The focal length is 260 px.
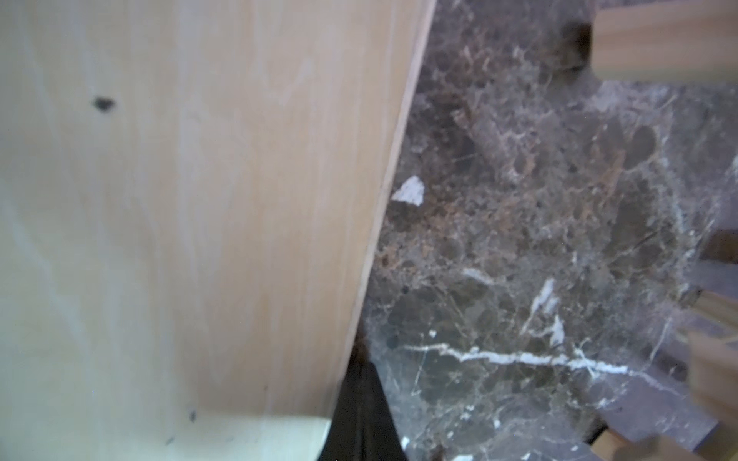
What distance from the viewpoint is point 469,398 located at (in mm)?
124

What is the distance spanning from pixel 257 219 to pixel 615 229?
0.490 feet

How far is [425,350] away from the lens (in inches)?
4.10

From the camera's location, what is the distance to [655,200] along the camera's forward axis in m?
0.12

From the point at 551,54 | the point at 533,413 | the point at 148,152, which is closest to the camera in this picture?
the point at 148,152

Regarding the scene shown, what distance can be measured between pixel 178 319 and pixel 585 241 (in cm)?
15.2

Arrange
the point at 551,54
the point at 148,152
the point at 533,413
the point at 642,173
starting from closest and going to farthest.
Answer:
the point at 148,152, the point at 551,54, the point at 642,173, the point at 533,413

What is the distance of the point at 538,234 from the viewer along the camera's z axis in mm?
102

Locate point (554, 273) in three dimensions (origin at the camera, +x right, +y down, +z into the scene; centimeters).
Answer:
(8.5, 1.8, 11.3)

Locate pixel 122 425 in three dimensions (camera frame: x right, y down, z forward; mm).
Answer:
(-64, 49, 69)

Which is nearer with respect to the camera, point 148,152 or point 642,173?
point 148,152

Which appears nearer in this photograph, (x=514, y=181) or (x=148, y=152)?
(x=148, y=152)

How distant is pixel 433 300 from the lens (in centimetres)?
9.6

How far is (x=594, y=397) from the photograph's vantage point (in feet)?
0.55

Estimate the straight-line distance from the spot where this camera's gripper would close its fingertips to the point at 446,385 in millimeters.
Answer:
46

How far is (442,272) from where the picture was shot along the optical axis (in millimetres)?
93

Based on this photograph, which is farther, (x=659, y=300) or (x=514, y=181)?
(x=659, y=300)

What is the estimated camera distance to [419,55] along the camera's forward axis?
0.216 ft

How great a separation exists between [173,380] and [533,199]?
0.412ft

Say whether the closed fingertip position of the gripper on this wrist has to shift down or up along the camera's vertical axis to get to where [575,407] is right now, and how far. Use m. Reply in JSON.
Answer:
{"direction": "down", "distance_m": 0.055}

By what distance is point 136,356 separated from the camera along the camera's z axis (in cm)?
6.4

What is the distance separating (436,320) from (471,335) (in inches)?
0.87

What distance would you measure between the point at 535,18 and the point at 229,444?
5.78 inches

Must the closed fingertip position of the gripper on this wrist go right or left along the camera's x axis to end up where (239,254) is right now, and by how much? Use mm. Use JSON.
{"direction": "left", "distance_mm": 30}

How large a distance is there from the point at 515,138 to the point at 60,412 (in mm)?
146

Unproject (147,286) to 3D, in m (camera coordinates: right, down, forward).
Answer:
(-0.050, 0.012, 0.060)

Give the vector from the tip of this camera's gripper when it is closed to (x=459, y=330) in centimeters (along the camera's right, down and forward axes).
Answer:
(4.0, -1.2, 1.1)
